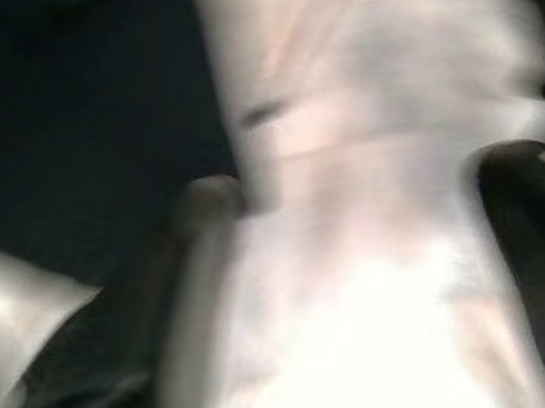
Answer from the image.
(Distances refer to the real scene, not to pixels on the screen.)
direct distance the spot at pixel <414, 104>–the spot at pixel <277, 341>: 17.0 in
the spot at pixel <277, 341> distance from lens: 30.6 in
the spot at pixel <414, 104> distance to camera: 33.6 in
